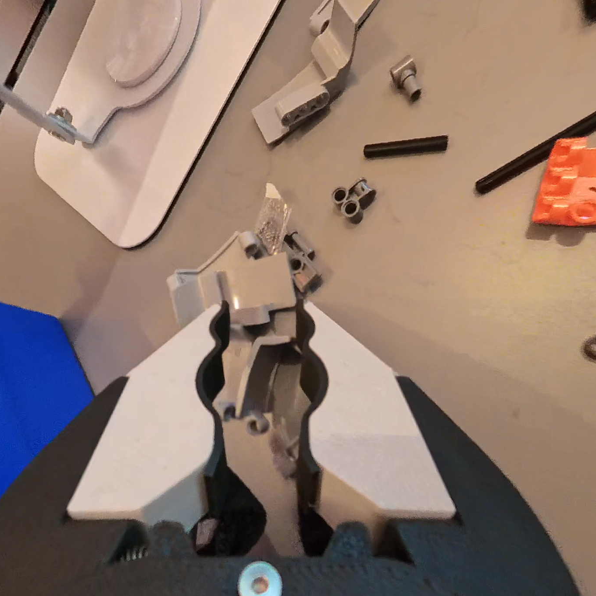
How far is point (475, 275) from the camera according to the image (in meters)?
0.14

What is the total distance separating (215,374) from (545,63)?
154mm

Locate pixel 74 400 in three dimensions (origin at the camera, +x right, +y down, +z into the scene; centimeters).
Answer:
(-13.0, 6.0, 18.4)

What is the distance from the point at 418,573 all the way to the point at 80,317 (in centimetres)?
23.9

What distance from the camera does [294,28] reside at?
0.19m

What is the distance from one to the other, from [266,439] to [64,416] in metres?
0.11

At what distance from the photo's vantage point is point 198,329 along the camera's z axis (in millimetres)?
110

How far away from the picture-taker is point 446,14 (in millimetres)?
161

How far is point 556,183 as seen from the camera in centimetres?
12.4

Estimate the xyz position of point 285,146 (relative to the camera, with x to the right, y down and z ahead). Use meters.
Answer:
(-0.008, -0.071, 0.180)

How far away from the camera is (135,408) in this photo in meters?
0.08

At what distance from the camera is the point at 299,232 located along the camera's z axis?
16.8 cm

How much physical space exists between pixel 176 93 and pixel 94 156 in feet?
0.25

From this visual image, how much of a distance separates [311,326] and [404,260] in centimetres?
5.2

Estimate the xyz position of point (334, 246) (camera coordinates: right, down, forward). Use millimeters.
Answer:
(14, -21, 159)

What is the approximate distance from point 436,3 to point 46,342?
0.844 feet

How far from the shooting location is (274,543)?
139 mm

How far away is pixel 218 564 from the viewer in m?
0.05
